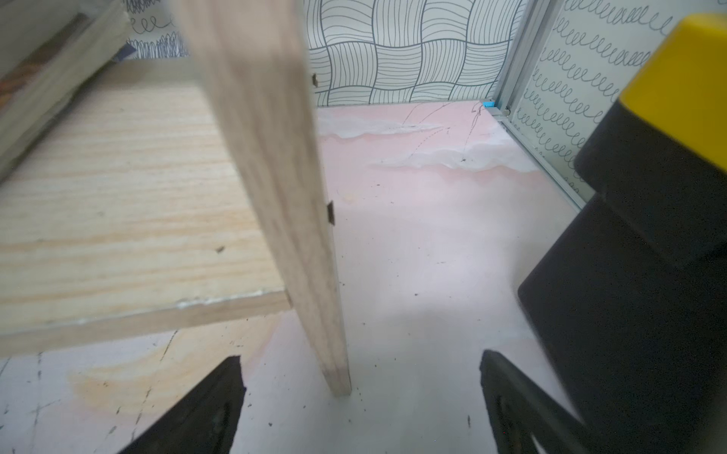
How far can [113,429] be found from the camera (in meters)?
0.137

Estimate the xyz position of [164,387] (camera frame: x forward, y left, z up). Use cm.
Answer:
(15.0, 11.5, -9.0)

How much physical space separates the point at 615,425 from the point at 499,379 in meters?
0.101

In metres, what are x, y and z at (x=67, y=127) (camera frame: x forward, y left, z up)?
(0.100, 0.115, 0.035)

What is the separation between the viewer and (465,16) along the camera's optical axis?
35.2 centimetres

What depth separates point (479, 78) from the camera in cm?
41.3

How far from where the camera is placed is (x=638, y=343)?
0.357 feet

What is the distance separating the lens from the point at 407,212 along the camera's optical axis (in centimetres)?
24.4

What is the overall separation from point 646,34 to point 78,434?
1.724ft

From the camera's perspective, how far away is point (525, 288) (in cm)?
18.2

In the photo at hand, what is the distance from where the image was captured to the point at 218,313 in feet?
0.213

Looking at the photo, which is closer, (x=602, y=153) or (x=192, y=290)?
(x=192, y=290)

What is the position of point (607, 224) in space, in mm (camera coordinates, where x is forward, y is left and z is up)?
(115, -112, 0)

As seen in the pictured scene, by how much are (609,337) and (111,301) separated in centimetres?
19.3

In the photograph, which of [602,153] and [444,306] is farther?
[444,306]

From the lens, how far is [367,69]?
1.254 ft

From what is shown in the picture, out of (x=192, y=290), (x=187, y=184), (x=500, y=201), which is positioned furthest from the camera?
(x=500, y=201)

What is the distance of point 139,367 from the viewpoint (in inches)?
6.16

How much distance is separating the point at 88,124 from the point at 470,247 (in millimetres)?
242

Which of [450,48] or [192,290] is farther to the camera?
[450,48]

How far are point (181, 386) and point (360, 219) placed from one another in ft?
0.546

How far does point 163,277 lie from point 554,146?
457mm

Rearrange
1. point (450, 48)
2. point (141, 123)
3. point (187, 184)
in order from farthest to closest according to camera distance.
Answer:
point (450, 48)
point (141, 123)
point (187, 184)
